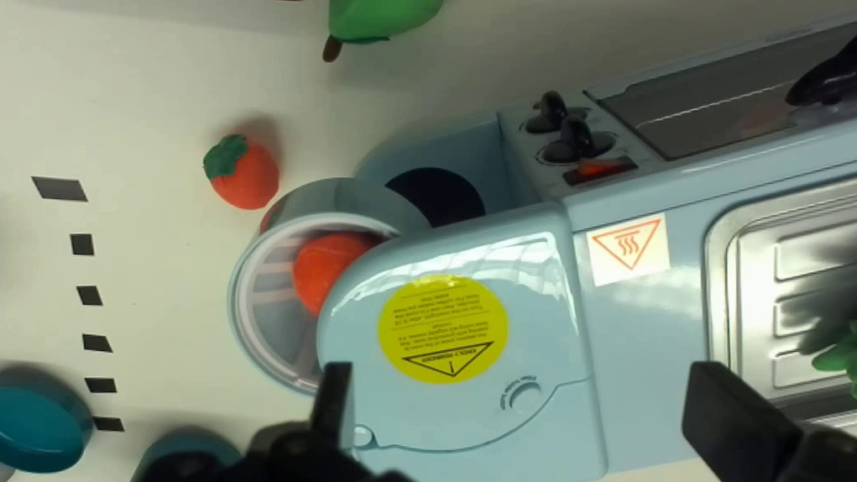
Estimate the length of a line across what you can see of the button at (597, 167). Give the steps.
Physical span ≈ 3.2 cm
Edges: (563, 177), (629, 158)
Span in pixels = sqrt((629 - 563)^2 + (177 - 158)^2) = 69 px
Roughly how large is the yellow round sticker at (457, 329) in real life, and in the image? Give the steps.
Physical span ≈ 6.4 cm
Edges: (378, 329), (507, 329)
Span in pixels = 507 - 378 = 129 px
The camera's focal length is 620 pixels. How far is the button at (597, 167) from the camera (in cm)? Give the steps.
Distance from the camera = focal length * physical span / span in pixels = 620 * 3.2 / 69 = 28.8 cm
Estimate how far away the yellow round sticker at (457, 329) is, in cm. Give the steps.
Distance from the camera = focal length * physical span / span in pixels = 620 * 6.4 / 129 = 30.8 cm
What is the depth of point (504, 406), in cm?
33.0
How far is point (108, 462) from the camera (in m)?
0.643
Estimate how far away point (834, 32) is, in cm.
37.2
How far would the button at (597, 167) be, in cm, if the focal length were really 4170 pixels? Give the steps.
Distance from the camera = focal length * physical span / span in pixels = 4170 * 3.2 / 69 = 193.4 cm
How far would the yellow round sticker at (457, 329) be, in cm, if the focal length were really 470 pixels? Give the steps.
Distance from the camera = focal length * physical span / span in pixels = 470 * 6.4 / 129 = 23.3 cm
